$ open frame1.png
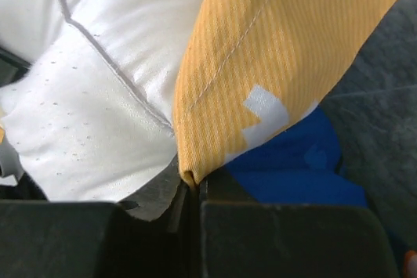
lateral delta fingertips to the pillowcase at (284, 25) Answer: right 32 mm
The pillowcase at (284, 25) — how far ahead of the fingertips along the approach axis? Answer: approximately 14 mm
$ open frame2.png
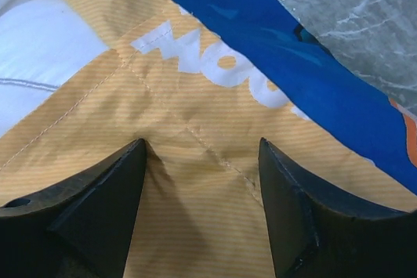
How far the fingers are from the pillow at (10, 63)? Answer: approximately 103 mm
